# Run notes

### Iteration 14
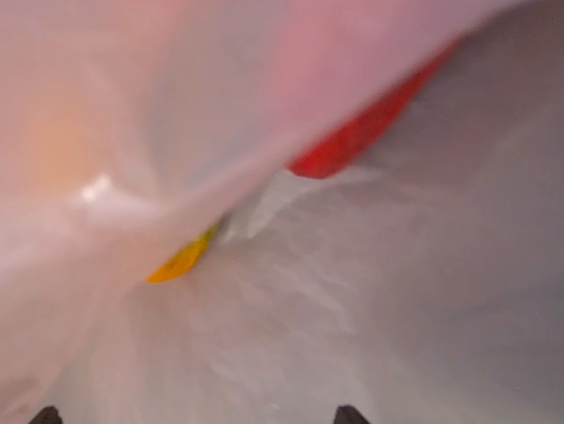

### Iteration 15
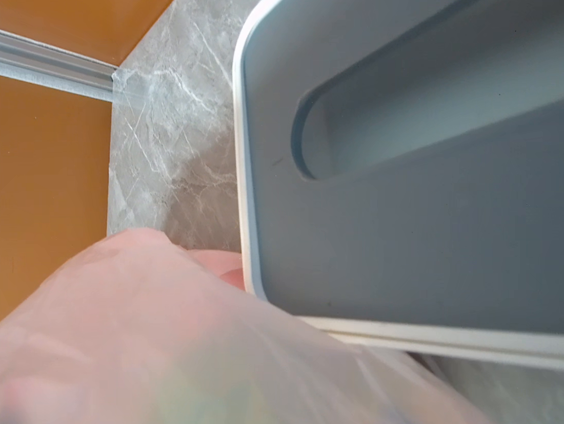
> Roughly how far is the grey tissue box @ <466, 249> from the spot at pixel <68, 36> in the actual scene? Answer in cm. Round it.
About 53 centimeters
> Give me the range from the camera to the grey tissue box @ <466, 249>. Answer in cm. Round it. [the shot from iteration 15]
About 9 centimeters
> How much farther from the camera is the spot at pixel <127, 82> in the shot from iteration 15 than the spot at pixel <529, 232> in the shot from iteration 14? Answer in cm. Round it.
32 centimeters
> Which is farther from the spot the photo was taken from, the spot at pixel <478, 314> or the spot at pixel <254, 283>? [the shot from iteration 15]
The spot at pixel <254, 283>
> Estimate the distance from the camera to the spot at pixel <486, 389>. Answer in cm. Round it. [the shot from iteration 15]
About 14 centimeters
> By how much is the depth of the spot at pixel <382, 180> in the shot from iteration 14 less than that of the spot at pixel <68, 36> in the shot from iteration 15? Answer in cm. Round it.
30 centimeters
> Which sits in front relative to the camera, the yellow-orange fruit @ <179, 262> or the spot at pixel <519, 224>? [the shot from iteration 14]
The spot at pixel <519, 224>
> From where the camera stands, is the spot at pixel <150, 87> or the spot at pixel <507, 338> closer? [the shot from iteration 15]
The spot at pixel <507, 338>
